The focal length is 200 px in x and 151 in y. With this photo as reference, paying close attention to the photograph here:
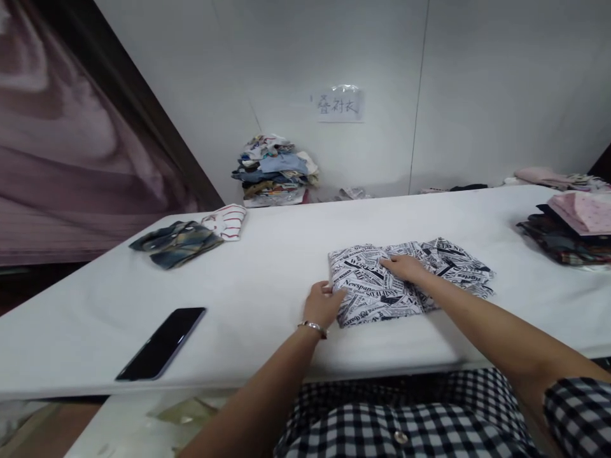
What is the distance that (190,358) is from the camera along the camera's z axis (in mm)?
425

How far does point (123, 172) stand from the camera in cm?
143.5

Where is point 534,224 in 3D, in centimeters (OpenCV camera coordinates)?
(69.8, -1.9, 46.7)

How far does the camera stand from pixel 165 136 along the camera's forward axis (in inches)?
71.63

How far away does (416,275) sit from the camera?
36.0 cm

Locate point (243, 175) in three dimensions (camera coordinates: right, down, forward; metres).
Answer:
(-0.350, -0.428, 1.307)

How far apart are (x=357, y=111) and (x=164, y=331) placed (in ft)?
5.072

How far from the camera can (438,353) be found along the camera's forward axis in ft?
0.958

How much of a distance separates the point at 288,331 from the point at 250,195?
3.614 feet

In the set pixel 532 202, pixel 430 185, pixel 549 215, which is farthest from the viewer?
pixel 430 185

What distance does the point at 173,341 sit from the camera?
1.545 feet

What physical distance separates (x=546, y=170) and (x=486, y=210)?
4.614ft

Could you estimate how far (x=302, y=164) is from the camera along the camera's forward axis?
4.111 ft

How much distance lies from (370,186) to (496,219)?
1007 millimetres

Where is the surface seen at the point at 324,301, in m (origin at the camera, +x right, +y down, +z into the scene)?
(0.039, 0.182, 0.371)

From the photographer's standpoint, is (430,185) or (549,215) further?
(430,185)

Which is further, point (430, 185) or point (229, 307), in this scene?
point (430, 185)

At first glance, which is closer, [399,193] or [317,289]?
[317,289]

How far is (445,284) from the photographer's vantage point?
0.314m

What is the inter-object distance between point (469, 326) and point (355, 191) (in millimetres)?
1413

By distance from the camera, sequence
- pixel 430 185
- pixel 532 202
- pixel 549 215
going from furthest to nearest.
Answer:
pixel 430 185 > pixel 532 202 > pixel 549 215

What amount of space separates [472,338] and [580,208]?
1.587 ft

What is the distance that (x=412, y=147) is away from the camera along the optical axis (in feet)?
4.303
